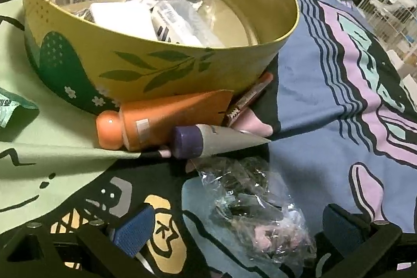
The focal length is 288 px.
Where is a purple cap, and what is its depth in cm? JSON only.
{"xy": [187, 142], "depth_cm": 19.0}
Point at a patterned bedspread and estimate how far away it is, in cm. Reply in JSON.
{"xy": [339, 79], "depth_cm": 36.1}
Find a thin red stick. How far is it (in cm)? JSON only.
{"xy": [252, 94], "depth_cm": 25.3}
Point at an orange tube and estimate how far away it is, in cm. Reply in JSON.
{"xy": [165, 122], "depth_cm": 18.7}
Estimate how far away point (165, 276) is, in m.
0.158
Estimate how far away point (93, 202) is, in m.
0.166
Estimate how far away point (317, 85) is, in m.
0.326
